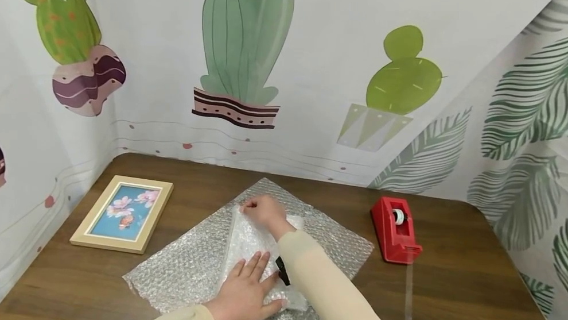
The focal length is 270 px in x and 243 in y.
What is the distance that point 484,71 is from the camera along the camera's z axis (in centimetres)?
49.5

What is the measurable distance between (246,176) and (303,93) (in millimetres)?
301

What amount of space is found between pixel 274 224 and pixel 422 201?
0.428m

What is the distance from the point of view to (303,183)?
2.412 feet

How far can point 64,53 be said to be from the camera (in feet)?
1.339

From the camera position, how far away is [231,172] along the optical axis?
2.372ft

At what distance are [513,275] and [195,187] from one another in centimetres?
74.5

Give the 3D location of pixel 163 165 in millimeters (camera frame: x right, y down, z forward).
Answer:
(-324, 15, 697)

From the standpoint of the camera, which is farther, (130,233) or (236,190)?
(236,190)

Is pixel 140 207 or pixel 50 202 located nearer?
pixel 50 202

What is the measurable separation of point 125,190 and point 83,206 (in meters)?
0.092

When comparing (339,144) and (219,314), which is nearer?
(219,314)

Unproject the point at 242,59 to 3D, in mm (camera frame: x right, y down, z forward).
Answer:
(-74, -195, 481)

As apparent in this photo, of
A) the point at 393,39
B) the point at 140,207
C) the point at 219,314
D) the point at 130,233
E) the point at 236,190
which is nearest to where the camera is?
the point at 219,314

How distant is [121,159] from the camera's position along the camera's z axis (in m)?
0.685

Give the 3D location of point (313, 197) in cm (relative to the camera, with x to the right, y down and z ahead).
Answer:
(7.7, 11.1, 71.4)

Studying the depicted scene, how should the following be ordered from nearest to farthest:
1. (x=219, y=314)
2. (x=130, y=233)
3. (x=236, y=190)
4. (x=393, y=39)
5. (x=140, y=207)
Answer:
(x=219, y=314), (x=393, y=39), (x=130, y=233), (x=140, y=207), (x=236, y=190)

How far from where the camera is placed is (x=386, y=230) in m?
0.607

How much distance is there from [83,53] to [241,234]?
0.460m

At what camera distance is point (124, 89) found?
1.826 feet

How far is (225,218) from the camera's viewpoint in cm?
60.3

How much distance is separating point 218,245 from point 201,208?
0.384 ft

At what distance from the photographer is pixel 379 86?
517 millimetres
